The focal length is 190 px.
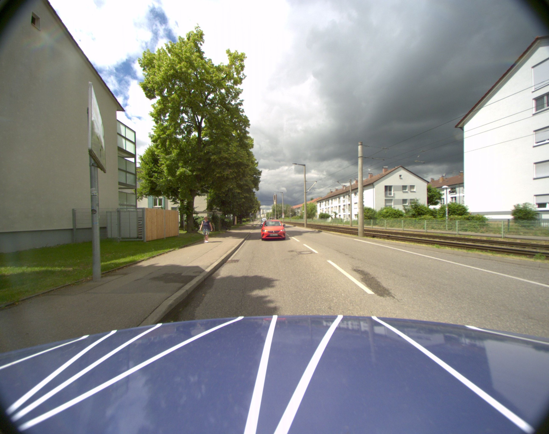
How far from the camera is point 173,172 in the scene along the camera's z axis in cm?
1461

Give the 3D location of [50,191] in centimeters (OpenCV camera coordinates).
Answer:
(-1103, -135, 943)

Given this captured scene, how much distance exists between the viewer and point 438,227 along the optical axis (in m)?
18.8

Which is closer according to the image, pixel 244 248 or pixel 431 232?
pixel 244 248

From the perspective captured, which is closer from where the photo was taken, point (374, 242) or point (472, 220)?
point (374, 242)

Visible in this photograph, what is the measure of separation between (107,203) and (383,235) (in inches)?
797

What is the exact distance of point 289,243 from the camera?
12359mm

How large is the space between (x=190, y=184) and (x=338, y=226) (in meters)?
23.7

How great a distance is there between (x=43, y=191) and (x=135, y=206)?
22.7ft

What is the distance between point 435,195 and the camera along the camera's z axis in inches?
2053

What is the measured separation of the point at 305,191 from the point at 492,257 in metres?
23.2

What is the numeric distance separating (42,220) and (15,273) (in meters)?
5.46

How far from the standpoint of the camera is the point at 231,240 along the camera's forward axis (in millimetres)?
14176

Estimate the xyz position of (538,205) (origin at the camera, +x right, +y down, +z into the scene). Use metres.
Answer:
(22.23, -1.17, 16.28)

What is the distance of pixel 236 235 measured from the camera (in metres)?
18.1

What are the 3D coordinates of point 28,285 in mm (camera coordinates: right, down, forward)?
(-5823, 1552, 4537)

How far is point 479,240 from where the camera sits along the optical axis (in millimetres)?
12176

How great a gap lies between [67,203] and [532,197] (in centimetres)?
3353

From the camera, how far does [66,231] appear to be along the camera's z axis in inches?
400

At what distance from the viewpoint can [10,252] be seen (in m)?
7.99

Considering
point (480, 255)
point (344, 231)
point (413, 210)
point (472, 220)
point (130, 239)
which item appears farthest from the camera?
point (413, 210)

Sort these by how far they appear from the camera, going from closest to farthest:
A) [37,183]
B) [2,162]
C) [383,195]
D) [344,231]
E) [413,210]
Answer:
[2,162] → [37,183] → [344,231] → [413,210] → [383,195]

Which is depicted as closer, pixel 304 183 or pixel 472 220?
pixel 472 220
